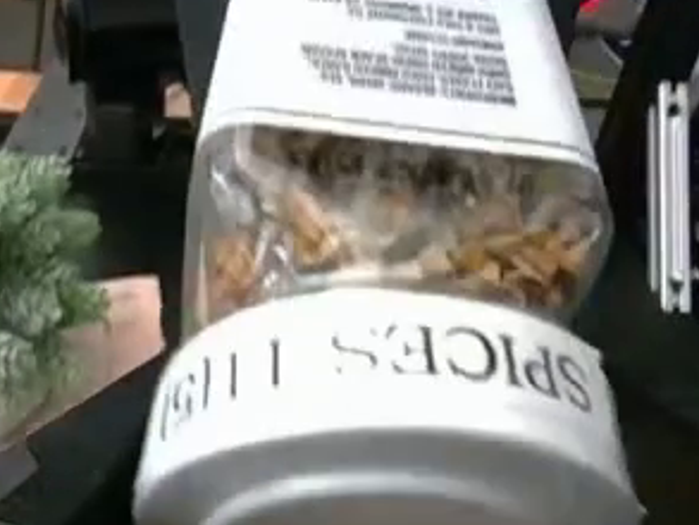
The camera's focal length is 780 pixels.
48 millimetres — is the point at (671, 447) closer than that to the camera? Nope.
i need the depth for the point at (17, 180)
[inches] 12.1 inches.
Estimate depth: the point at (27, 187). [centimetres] 30.4 centimetres.
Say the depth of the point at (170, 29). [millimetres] 475 millimetres.
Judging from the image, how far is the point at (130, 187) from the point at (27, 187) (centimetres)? 23.3 centimetres.
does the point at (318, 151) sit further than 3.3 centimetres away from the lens Yep.
